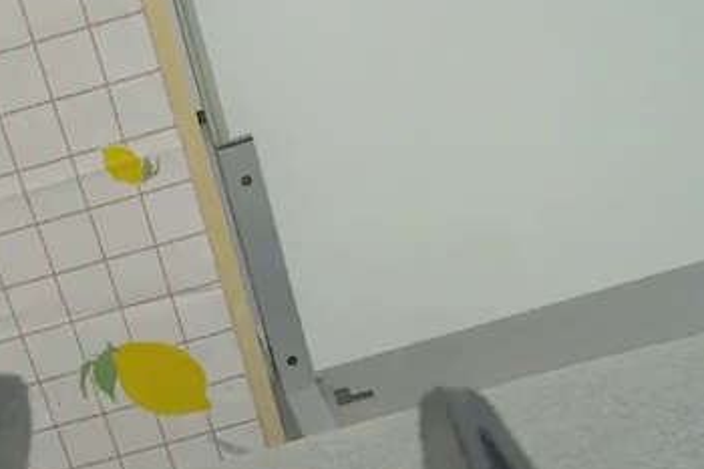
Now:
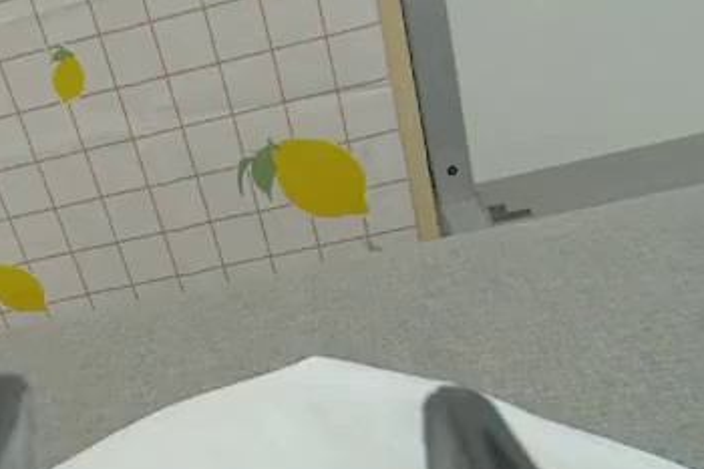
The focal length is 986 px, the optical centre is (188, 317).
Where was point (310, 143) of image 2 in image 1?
[149, 345]
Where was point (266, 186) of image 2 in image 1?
[108, 388]
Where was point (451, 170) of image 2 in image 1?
[291, 360]
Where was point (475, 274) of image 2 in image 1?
out of view
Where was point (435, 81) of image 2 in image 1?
[268, 279]
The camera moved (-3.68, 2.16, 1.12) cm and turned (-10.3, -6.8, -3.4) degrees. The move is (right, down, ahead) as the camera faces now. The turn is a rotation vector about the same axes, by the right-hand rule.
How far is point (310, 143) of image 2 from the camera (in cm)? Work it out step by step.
In image 1: (149, 345)
Lens distortion: small
Corrected for the turn = (149, 345) rotated by (10.3, 6.8, 3.4) degrees = (270, 167)
Shift in x = 270 - 310 = -40 px
Pixels from centre = 270 - 188 = 82 px
Depth = (focal length * move right - pixels from centre * move ahead) / shift = (986 * (-3.68) - 82 * 1.12) / (-40) = (-3628.48 - 91.84) / (-40) = -3720.32 / (-40) = 93.0 cm
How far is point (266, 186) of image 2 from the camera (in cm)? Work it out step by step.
In image 1: (108, 388)
Lens distortion: small
Corrected for the turn = (108, 388) rotated by (10.3, 6.8, 3.4) degrees = (227, 209)
Shift in x = 227 - 266 = -39 px
Pixels from centre = 227 - 188 = 39 px
Depth = (focal length * move right - pixels from centre * move ahead) / shift = (986 * (-3.68) - 39 * 1.12) / (-39) = (-3628.48 - 43.68) / (-39) = -3672.16 / (-39) = 94.2 cm
